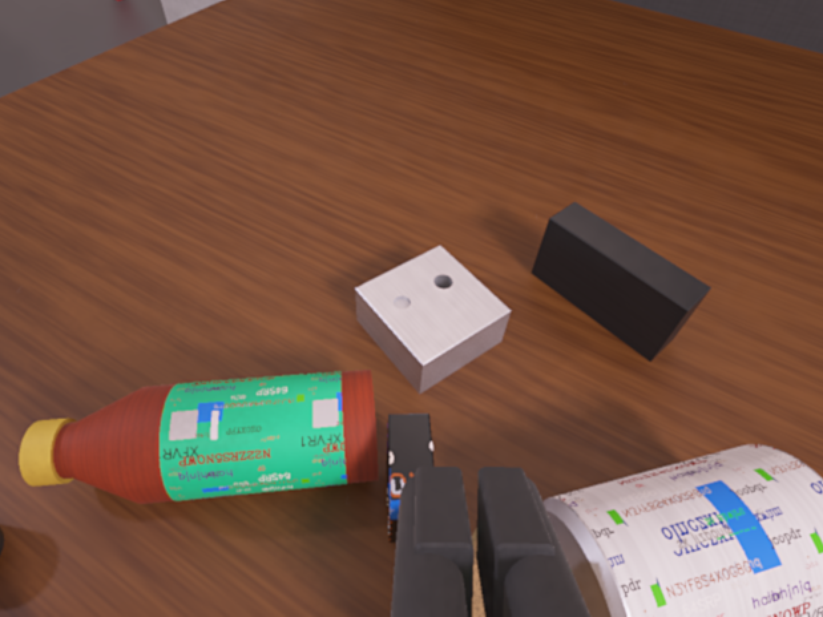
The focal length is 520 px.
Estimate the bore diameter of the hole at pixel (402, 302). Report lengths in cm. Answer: 1.0
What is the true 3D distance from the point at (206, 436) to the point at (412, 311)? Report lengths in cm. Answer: 13.1
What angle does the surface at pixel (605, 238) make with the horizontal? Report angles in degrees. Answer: 0
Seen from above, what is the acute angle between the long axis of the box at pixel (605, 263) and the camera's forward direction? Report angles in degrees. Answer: 45
